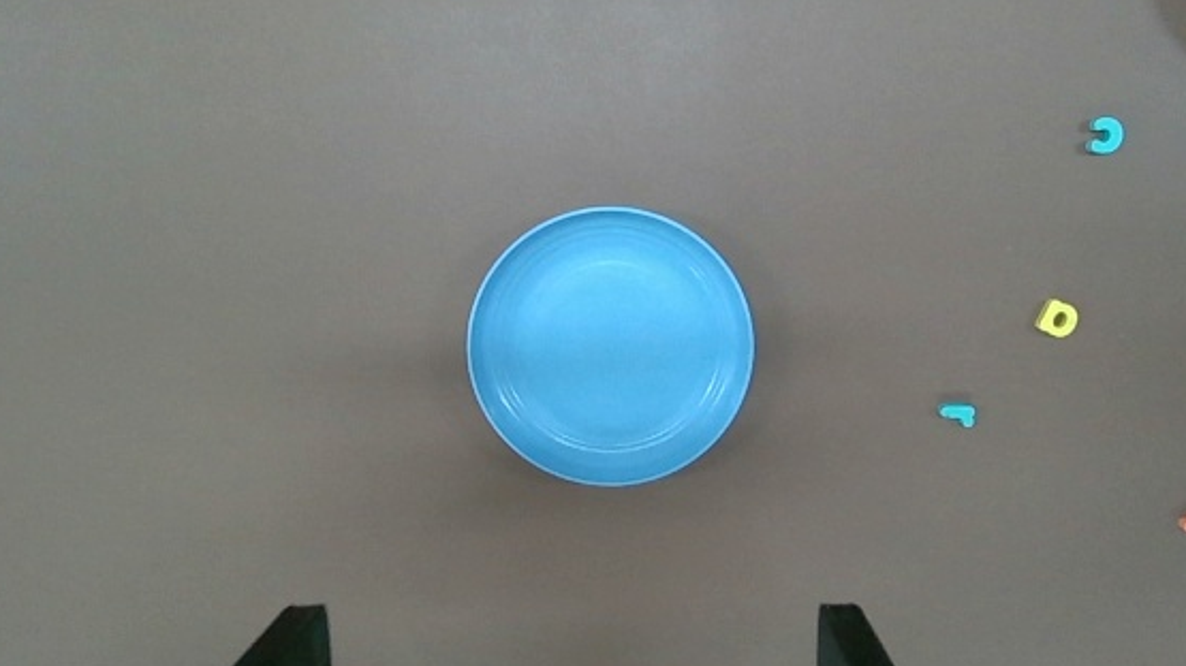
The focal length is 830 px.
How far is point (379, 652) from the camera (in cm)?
63.2
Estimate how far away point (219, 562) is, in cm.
61.5
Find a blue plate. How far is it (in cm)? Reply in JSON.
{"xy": [610, 344], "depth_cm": 59.0}
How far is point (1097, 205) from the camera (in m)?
0.587
